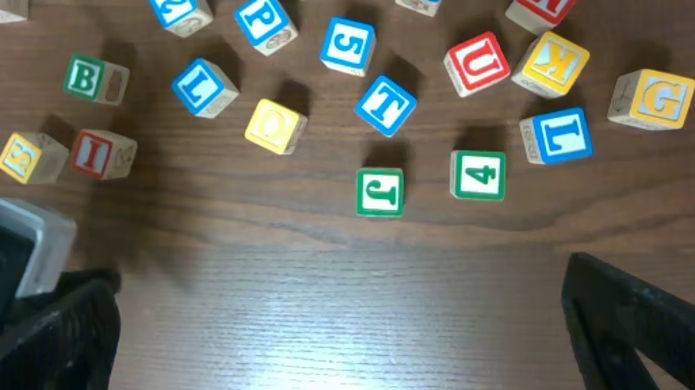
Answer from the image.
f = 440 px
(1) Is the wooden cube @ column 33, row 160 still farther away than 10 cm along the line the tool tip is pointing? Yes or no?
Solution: yes
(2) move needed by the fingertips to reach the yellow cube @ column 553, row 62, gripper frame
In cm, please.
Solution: 14.0 cm to the right, 0.5 cm up and 19.6 cm forward
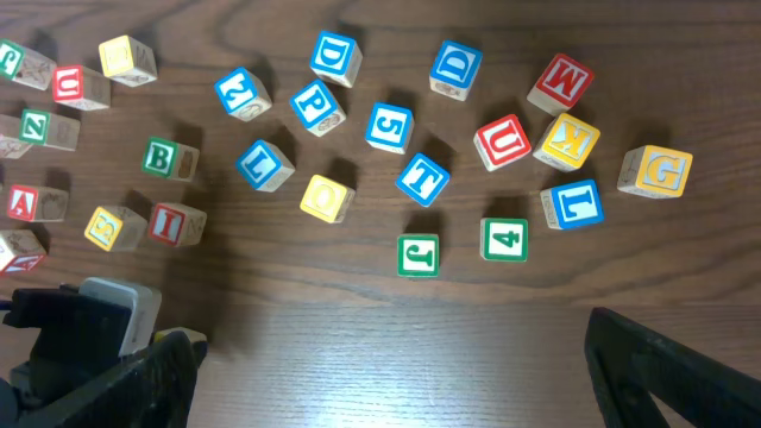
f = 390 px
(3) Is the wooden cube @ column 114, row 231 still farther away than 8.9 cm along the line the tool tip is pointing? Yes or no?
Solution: yes
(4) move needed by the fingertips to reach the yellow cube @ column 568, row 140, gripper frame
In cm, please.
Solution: 13.4 cm to the right, 0.4 cm up and 19.7 cm forward
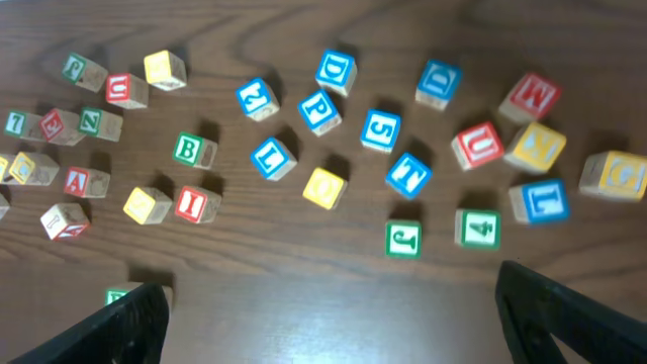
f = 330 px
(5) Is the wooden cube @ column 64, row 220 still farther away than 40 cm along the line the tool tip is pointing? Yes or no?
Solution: no
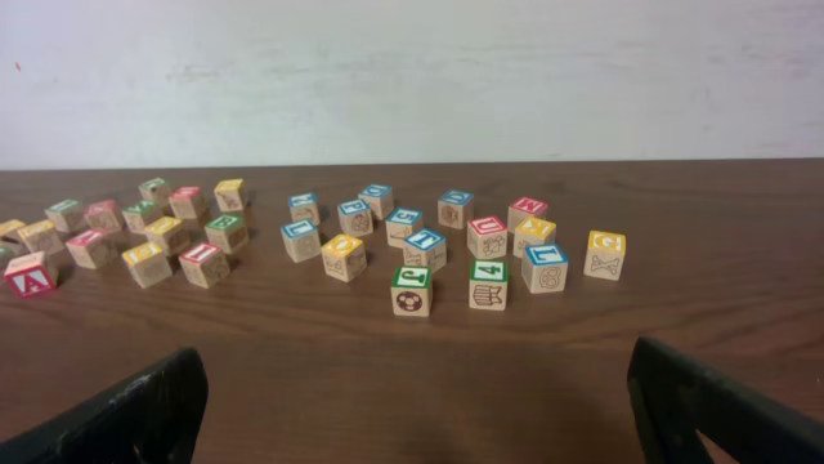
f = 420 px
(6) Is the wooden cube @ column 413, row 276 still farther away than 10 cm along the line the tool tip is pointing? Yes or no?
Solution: yes
